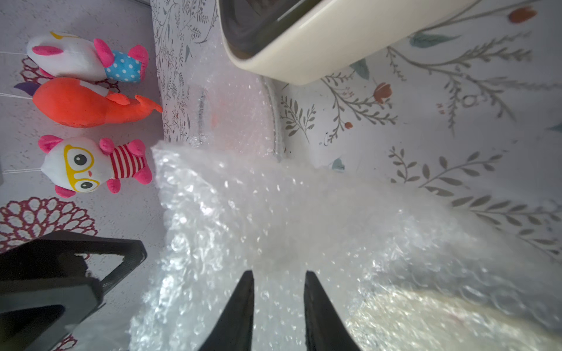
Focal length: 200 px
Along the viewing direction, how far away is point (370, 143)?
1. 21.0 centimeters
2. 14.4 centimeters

2

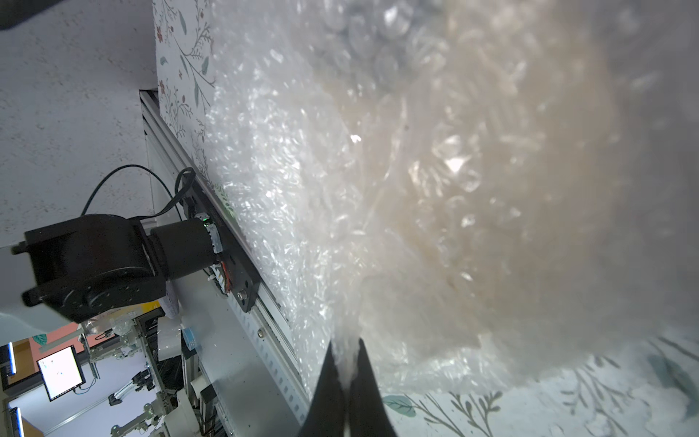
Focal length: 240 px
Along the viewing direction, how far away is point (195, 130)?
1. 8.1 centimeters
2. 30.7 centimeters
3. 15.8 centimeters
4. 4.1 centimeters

2

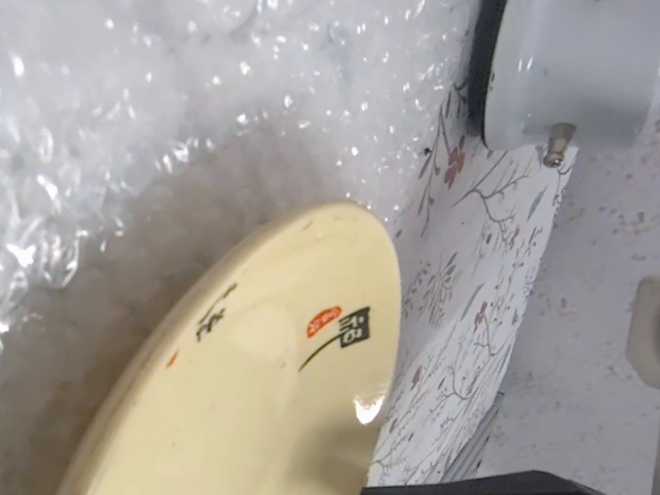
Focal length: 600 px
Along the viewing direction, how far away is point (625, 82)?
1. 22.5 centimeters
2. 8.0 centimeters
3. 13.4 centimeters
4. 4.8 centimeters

1

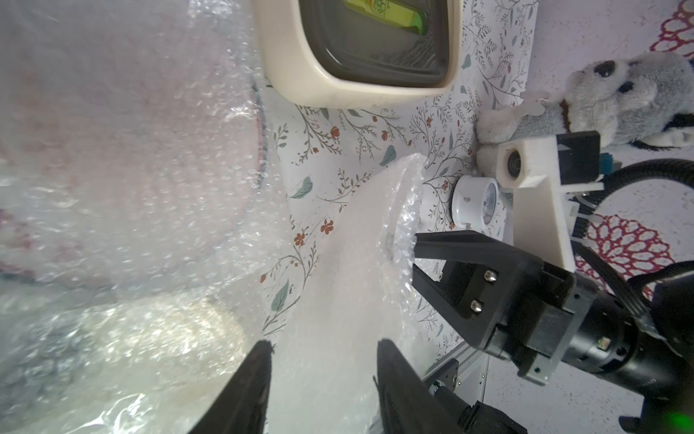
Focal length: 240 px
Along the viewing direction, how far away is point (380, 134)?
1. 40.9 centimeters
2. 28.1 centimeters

2

